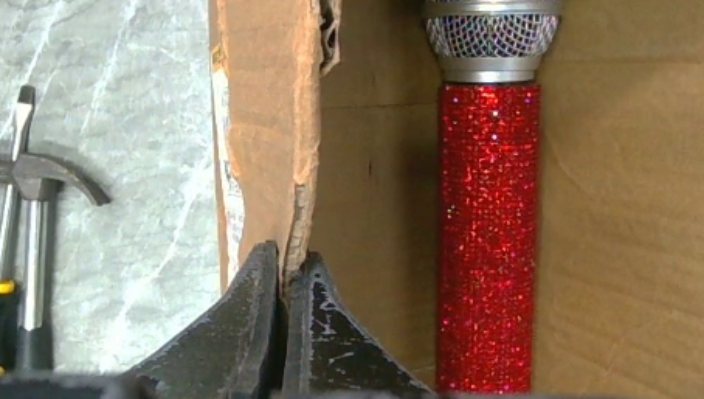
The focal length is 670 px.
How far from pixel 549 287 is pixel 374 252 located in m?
0.072

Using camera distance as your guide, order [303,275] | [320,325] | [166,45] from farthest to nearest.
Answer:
[166,45] > [303,275] > [320,325]

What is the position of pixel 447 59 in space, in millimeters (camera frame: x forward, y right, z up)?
(247, 35, 51)

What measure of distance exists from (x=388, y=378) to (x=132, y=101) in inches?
11.12

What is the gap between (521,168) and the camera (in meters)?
0.254

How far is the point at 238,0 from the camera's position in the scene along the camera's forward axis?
6.43 inches

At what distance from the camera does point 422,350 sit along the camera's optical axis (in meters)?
0.291

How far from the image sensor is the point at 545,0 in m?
0.234

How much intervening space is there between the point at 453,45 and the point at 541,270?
3.94 inches

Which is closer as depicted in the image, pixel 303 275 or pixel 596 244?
pixel 303 275

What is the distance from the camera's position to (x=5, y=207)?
0.329 meters

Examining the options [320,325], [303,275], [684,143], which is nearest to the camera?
[320,325]

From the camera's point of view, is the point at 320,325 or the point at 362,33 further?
the point at 362,33

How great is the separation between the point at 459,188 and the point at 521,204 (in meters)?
0.024

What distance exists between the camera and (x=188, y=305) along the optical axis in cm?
33.6

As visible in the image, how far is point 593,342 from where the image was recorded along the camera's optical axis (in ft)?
0.849

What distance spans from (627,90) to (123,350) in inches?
10.36

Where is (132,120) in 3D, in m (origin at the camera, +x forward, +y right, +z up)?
(0.329, -0.110, 0.040)

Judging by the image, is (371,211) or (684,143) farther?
(371,211)

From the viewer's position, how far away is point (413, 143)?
27.4cm

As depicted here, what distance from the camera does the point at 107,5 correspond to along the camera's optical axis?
0.325m

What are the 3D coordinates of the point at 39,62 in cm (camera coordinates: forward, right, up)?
(32.9, -15.8, 6.9)

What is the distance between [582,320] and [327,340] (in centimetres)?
19.7
